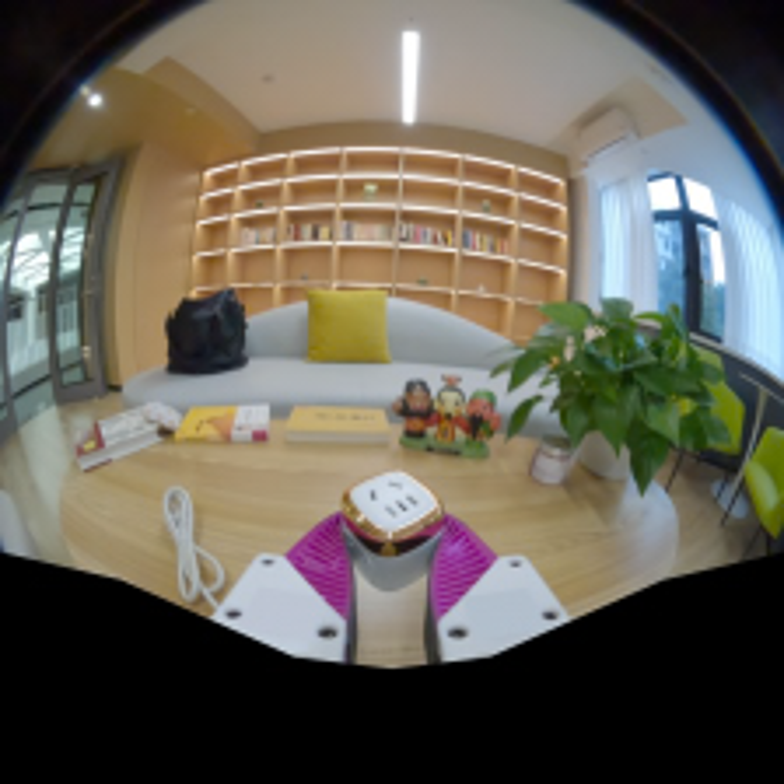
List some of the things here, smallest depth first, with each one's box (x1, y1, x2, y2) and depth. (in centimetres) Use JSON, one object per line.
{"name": "white cable", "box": [164, 486, 224, 609], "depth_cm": 29.6}
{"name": "white jar", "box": [532, 434, 574, 483], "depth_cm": 45.1}
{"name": "colorful figurine", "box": [462, 388, 500, 458], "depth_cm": 54.3}
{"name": "yellow book", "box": [175, 402, 270, 441], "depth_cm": 55.5}
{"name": "colorful figurine", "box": [392, 378, 434, 448], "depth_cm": 56.7}
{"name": "colorful figurine", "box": [430, 374, 469, 452], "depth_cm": 57.9}
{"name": "yellow book", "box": [287, 406, 388, 444], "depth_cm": 59.6}
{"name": "black backpack", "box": [164, 287, 248, 374], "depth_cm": 101.7}
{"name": "yellow pillow", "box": [308, 290, 392, 364], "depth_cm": 140.1}
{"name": "gray sofa", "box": [122, 298, 560, 438], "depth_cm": 153.0}
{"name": "wooden bookshelf", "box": [189, 147, 567, 343], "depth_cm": 267.8}

